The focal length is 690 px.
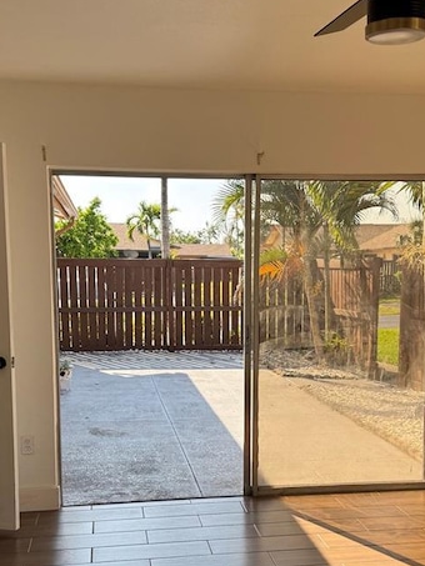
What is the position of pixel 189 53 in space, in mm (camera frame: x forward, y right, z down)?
(3411, -108, -1077)

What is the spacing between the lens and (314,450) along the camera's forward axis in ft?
14.3

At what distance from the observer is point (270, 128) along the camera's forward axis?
421cm

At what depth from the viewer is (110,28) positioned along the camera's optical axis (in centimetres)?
306

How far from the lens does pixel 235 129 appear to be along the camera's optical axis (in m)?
4.17

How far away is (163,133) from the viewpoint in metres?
4.12

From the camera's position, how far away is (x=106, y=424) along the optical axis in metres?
6.26

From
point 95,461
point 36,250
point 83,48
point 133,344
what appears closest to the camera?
point 83,48

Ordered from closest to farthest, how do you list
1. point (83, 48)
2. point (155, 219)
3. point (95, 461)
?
1. point (83, 48)
2. point (95, 461)
3. point (155, 219)

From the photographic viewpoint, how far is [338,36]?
3158mm

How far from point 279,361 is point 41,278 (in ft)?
5.00

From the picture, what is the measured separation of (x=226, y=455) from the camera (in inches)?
206

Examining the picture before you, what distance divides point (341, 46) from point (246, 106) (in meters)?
0.97

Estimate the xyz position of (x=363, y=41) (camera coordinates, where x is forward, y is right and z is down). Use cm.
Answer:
(321, 67, -106)

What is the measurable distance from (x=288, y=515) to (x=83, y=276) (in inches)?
275

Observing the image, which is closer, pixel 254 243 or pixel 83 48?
pixel 83 48

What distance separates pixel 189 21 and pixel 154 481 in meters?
2.89

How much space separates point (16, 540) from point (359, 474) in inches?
85.5

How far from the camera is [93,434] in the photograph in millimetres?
5895

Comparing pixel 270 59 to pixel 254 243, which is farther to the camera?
pixel 254 243

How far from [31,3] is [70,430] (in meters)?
4.04

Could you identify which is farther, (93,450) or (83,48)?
(93,450)

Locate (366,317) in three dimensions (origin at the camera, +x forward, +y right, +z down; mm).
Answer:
(4389, 980, 227)
